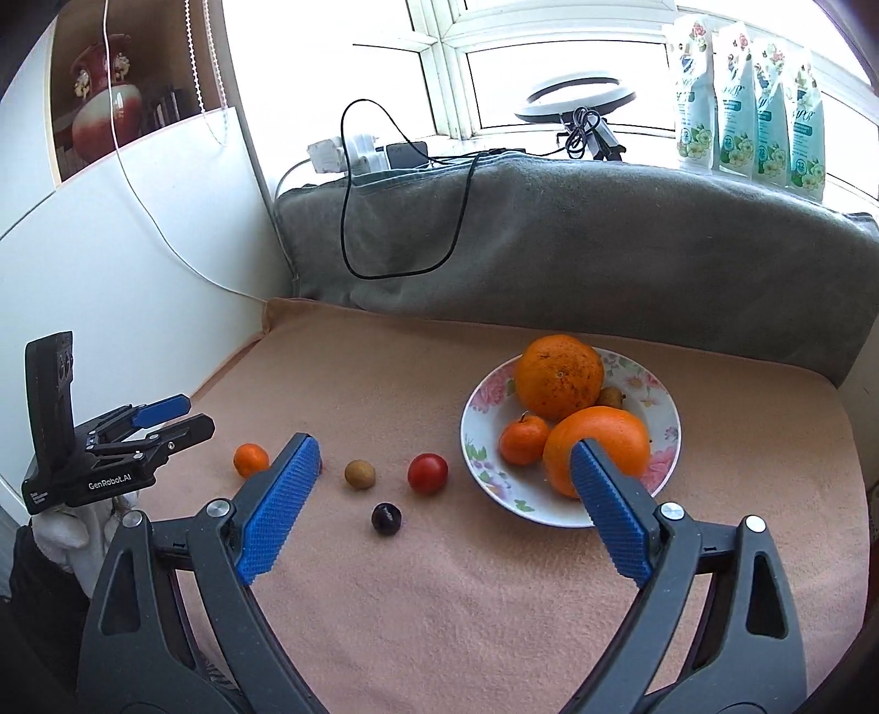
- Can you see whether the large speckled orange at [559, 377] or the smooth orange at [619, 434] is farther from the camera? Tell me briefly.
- the large speckled orange
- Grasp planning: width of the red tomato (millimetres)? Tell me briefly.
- Something like 32 millimetres.
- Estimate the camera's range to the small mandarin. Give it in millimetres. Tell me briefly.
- 237 millimetres.
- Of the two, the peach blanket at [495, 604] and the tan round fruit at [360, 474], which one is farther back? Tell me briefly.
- The tan round fruit, it's more distant.
